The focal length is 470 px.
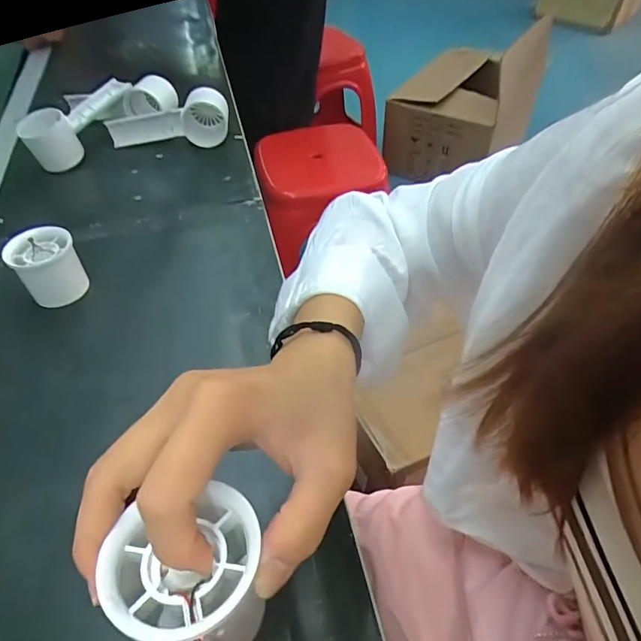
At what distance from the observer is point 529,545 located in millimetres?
351

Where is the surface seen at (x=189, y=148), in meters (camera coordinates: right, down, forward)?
(-0.174, -0.228, 0.625)

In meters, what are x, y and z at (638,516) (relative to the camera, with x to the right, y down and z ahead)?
(0.129, 0.080, 0.194)

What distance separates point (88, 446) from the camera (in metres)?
0.336

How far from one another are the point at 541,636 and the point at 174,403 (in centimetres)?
29.9

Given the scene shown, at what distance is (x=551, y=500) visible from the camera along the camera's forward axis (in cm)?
25.0

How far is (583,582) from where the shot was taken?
0.232m

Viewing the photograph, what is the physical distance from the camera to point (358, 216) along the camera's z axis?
1.193 feet

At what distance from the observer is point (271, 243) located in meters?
0.508

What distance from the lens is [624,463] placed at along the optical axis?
198 mm

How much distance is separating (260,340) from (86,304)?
18.1 cm

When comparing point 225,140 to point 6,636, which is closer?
point 6,636

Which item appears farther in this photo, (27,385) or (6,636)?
(27,385)

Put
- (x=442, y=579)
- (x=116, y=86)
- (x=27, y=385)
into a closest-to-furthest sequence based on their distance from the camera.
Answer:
(x=27, y=385) → (x=442, y=579) → (x=116, y=86)

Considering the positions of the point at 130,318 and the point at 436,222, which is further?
the point at 130,318

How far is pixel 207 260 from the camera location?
480 millimetres

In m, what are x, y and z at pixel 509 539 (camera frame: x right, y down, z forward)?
(0.144, 0.167, 0.361)

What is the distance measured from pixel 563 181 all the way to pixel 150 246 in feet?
1.303

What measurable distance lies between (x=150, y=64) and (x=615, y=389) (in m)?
0.881

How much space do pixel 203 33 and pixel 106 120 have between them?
32.2cm

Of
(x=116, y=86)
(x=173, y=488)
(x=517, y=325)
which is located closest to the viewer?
(x=173, y=488)

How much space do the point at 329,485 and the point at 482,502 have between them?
23.9 centimetres

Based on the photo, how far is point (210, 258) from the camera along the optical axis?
1.578 feet
